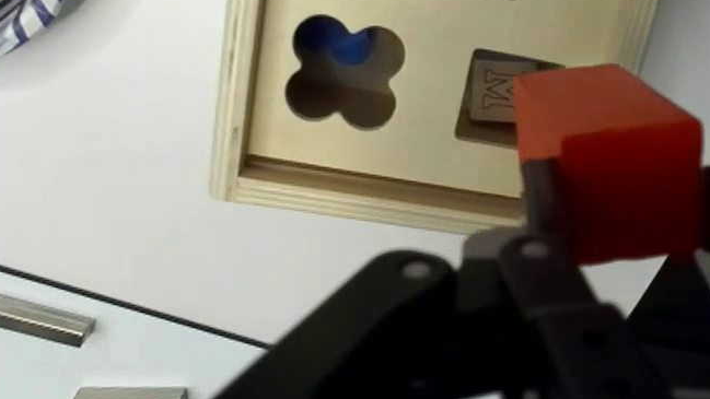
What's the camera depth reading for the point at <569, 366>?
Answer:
About 0.091 m
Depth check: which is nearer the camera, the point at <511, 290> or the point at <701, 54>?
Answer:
The point at <511, 290>
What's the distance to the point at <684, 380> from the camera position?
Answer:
About 1.252 m
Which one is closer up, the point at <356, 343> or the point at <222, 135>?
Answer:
The point at <356, 343>
